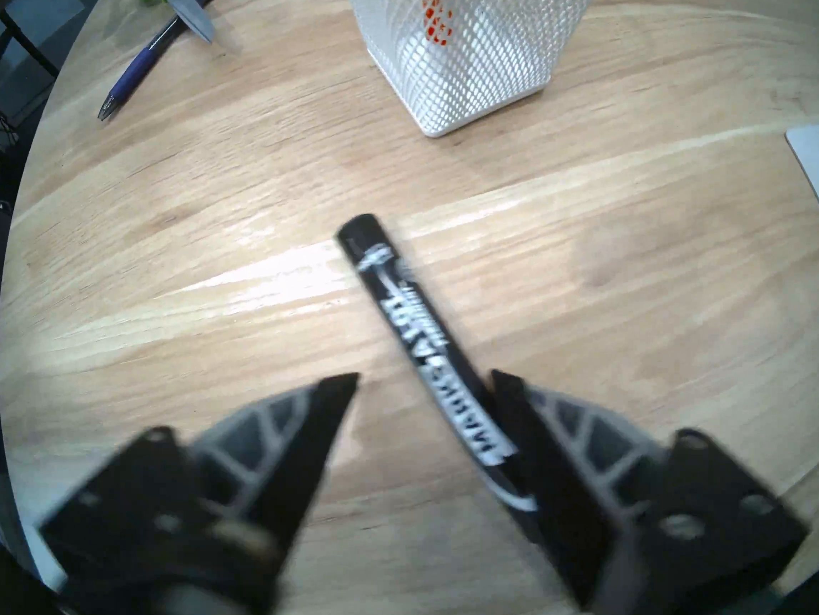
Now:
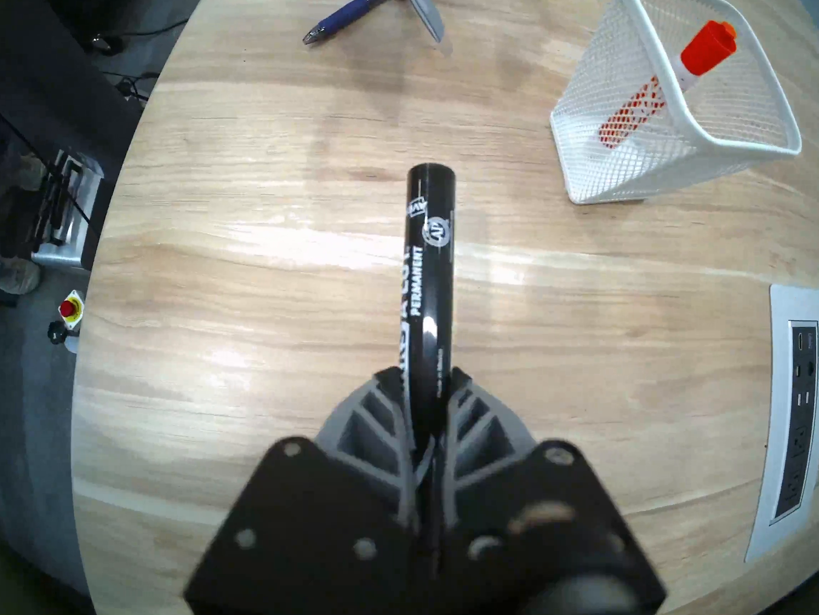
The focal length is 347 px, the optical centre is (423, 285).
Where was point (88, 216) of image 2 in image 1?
hidden
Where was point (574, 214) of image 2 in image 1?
[442, 151]
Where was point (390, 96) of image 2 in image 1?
[184, 124]
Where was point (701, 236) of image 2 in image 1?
[654, 104]
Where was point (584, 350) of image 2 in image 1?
[524, 333]
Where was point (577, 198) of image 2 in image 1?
[434, 130]
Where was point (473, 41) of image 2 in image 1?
[268, 25]
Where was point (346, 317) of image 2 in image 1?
[175, 401]
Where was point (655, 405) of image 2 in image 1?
[683, 376]
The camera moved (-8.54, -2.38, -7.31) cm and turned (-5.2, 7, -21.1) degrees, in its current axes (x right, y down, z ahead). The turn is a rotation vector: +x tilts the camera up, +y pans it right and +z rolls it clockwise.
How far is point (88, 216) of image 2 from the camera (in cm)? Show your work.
Match in image 1: hidden, so can't triangulate
Depth ≈ 54.6 cm
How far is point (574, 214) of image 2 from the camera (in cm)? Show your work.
Match in image 1: (442, 151)
Lens distortion: small
With the camera's turn undone = (442, 151) rotated by (5.2, -7, 21.1) degrees = (455, 124)
Shift in x = 455 - 574 = -119 px
Pixels from centre = 455 - 423 = 32 px
Depth = (focal length * move right - pixels from centre * move ahead) / shift = (347 * (-8.54) - 32 * (-7.31)) / (-119) = (-2963.38 - (-233.92)) / (-119) = -2729.46 / (-119) = 22.9 cm
